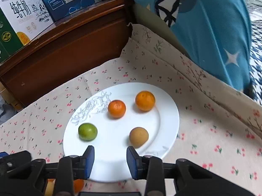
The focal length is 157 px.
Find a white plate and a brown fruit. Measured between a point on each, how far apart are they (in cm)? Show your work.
White plate: at (165, 123), depth ≈ 22.4 cm
Brown fruit: at (138, 137), depth ≈ 20.7 cm
Gap across the image ≈ 4.8 cm
Depth gap = 22.4 - 20.7 = 1.7 cm
Straight-line distance = √(gap across the image² + depth gap²) = √(4.8² + 1.7²) = 5.1 cm
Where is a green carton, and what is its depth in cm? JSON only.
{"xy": [5, 28], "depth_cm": 30.6}
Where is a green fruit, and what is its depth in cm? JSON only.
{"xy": [87, 132], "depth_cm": 25.1}
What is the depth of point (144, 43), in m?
0.322
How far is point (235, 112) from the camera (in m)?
0.159
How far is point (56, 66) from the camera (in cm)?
42.7
